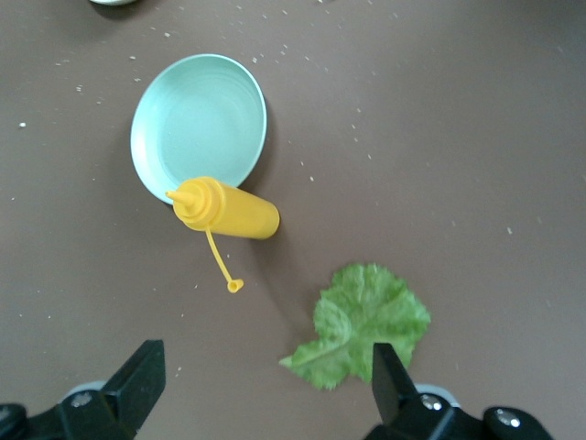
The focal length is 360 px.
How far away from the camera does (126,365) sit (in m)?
0.125

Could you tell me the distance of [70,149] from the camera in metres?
0.547

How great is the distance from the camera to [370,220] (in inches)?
15.67

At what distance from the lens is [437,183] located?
380mm

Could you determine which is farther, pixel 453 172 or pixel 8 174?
pixel 8 174

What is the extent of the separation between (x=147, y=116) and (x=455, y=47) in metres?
0.394

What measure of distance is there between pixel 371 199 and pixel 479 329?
0.173 meters

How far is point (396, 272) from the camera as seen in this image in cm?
38.5

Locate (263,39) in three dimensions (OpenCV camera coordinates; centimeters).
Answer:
(-4.2, -23.7, 46.0)

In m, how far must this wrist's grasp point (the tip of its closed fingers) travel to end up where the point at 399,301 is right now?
0.238

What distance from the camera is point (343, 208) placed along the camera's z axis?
408 millimetres

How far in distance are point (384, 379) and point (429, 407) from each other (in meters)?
0.029

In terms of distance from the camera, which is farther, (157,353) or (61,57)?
(61,57)

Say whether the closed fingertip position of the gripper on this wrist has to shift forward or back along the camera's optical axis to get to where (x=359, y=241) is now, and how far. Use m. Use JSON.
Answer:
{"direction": "forward", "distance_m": 0.236}

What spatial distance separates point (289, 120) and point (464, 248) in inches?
9.81

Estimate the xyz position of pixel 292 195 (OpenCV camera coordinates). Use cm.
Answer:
(-0.4, -3.1, 42.8)

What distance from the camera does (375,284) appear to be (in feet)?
1.259

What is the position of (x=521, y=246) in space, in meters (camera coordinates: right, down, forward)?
(0.225, 0.024, 0.351)

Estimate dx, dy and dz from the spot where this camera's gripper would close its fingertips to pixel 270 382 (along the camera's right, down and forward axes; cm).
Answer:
(-1.9, 13.0, 25.3)

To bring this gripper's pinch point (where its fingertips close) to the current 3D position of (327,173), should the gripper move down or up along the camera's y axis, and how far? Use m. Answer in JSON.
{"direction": "up", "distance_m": 0.116}

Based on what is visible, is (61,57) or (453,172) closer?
(453,172)

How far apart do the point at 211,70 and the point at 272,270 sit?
0.271 meters

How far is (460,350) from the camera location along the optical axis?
14.14 inches

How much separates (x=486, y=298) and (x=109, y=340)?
19.00 inches

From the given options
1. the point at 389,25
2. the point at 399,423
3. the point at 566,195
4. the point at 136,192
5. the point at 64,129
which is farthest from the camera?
the point at 64,129

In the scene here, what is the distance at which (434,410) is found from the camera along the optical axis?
0.099 m

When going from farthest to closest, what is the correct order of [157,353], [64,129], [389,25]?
[64,129] > [389,25] > [157,353]
